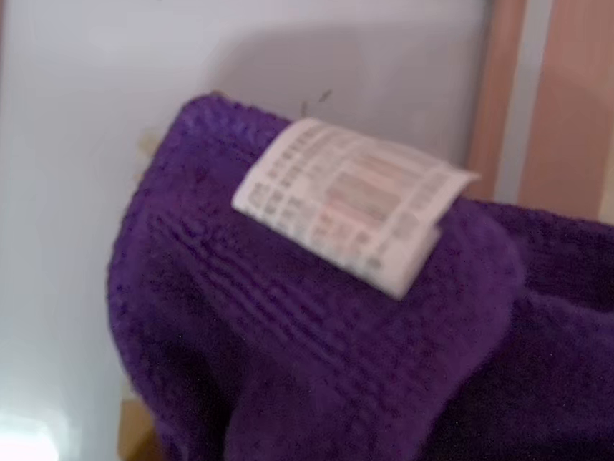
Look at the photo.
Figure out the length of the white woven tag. approximately 2.5 centimeters
